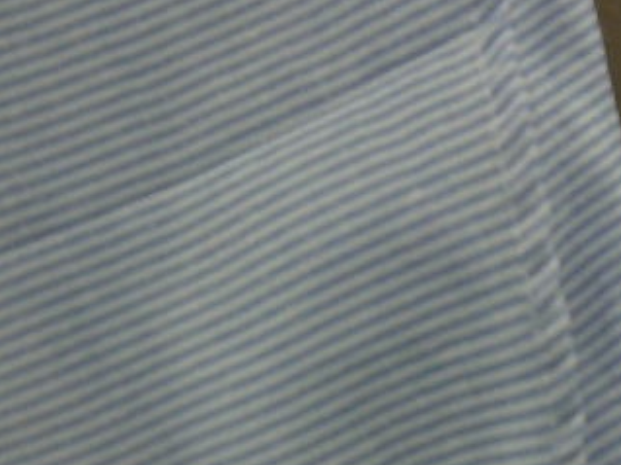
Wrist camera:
Along the viewing direction, how far away is point column 534, row 279? (in centimetres) No need to be exact. Leave out the unit.
14
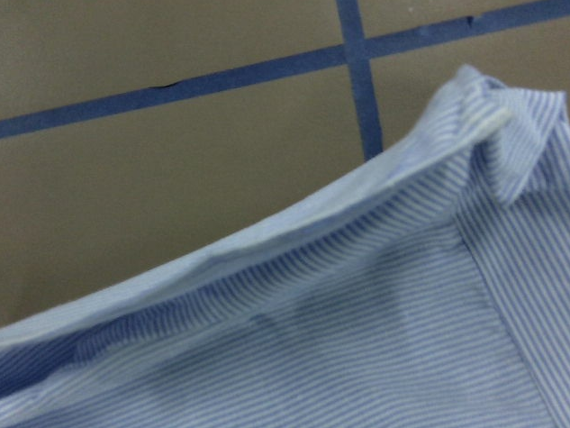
Along the viewing direction, how far away is point column 161, row 30? (in centimetres) No need to be exact. Leave out the unit.
21
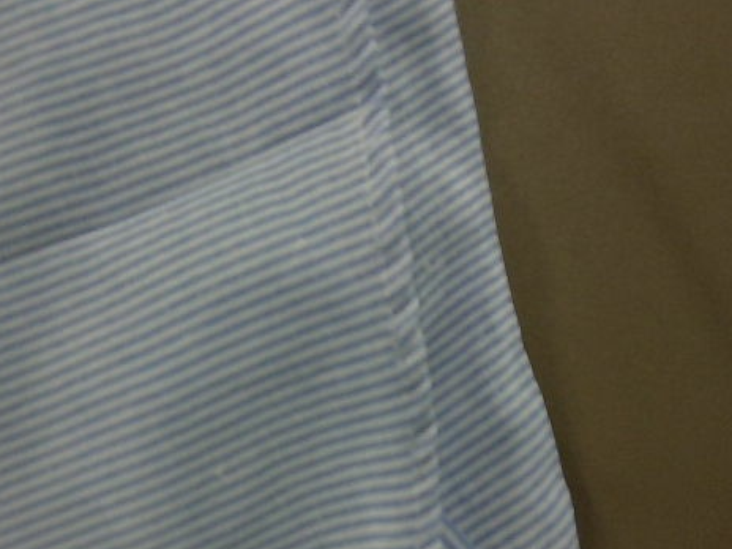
Along the viewing direction, how far away is point column 439, row 257? (in centimetres) No need to be exact. Leave out the unit.
14
